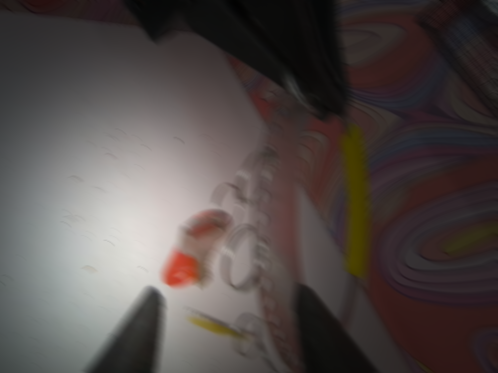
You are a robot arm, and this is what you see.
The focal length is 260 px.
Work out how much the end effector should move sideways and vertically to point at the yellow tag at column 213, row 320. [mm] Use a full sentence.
Relative to where the gripper currently aims, the yellow tag at column 213, row 320 lies 14 mm left and 296 mm down.

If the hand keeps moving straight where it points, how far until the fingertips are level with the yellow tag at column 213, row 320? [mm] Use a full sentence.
The along-axis distance from the fingertips to the yellow tag at column 213, row 320 works out to 182 mm.

